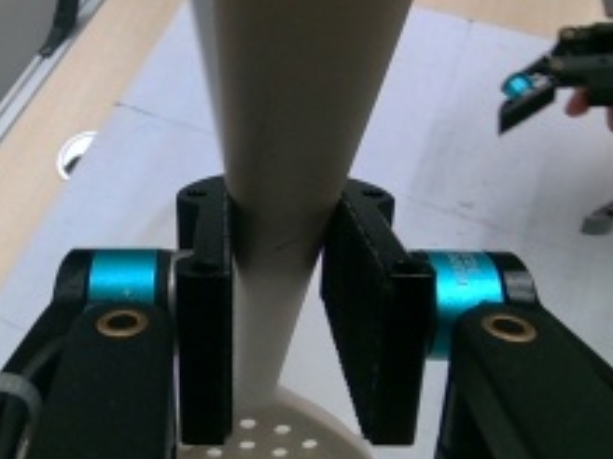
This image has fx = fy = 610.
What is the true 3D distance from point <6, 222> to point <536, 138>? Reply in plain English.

Looks like 16.5 inches.

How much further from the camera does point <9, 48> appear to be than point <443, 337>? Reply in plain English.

50.3 inches behind.

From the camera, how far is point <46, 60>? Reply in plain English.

Approximately 52.6 inches.

